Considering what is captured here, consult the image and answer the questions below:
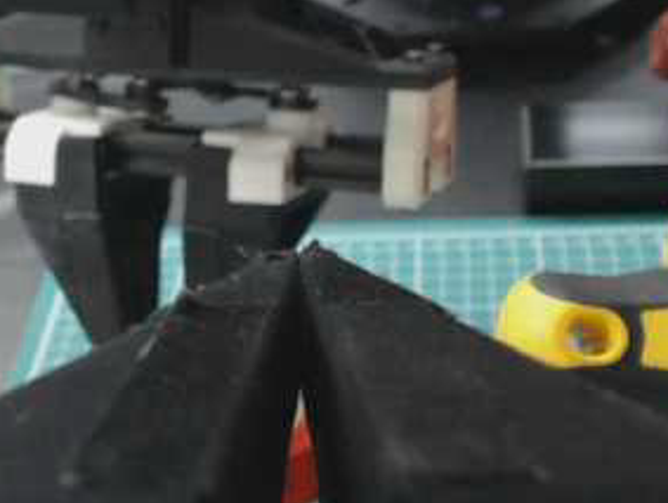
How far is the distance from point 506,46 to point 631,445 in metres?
0.631

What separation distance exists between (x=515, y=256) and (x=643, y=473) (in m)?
0.498

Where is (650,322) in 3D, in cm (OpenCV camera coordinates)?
(6.3, 1.4, 31.0)

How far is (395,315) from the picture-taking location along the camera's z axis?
0.318 ft

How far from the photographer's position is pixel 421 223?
0.586 m

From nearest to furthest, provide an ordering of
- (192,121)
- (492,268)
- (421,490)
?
(421,490), (192,121), (492,268)

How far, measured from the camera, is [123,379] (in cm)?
7.9

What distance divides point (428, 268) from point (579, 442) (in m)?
0.491

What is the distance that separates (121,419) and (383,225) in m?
0.517

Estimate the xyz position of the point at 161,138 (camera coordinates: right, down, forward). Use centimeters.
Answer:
(-4.1, -2.7, 36.5)

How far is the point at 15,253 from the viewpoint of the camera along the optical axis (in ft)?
1.949

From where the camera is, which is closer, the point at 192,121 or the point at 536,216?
the point at 192,121

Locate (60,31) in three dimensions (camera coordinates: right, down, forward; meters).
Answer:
(-0.065, -0.052, 0.363)

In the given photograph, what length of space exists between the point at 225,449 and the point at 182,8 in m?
0.287

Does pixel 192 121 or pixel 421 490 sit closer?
pixel 421 490

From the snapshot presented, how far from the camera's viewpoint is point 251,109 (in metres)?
0.346

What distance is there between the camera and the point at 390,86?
1.157ft

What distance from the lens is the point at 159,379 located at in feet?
0.266

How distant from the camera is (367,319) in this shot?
0.316 ft

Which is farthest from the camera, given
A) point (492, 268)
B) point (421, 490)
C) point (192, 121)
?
point (492, 268)

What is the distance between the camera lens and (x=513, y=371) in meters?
0.081
